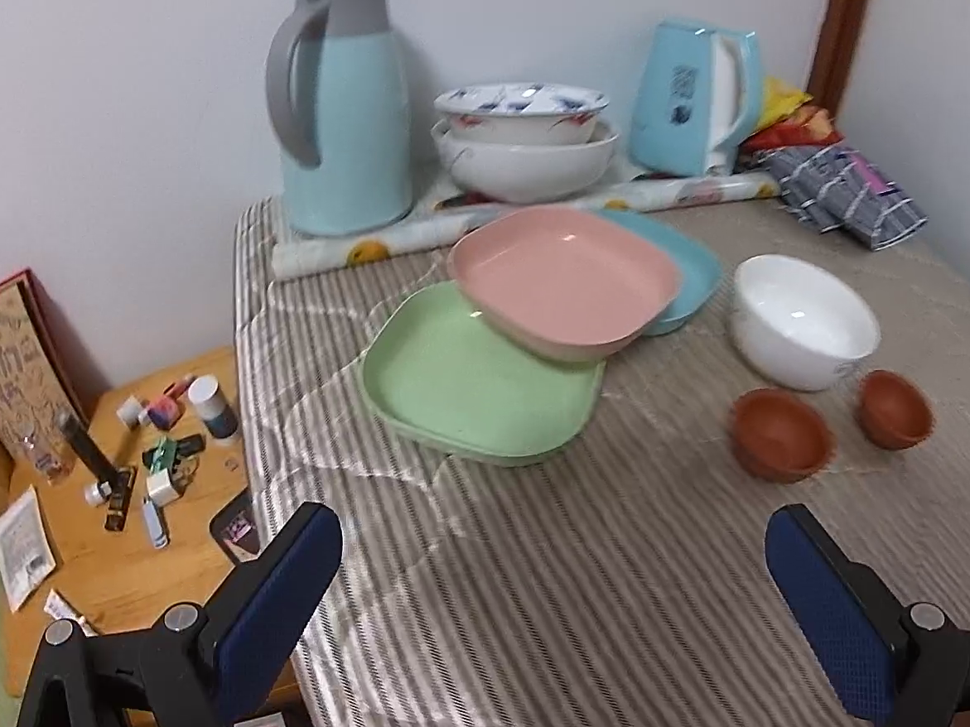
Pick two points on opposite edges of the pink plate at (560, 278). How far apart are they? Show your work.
True size ≈ 14.0 cm
Edge pixels: (472, 232), (645, 326)
Size in the image = √((645 - 472)² + (326 - 232)²) = 197 px
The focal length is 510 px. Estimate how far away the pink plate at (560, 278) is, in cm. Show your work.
Depth = focal length · true size / size in the image = 510 · 14.0 / 197 = 36.2 cm
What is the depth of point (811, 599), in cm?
8.4
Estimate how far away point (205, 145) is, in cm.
40.9
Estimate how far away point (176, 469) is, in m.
0.41
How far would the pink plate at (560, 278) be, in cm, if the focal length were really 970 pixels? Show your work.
Depth = focal length · true size / size in the image = 970 · 14.0 / 197 = 68.9 cm
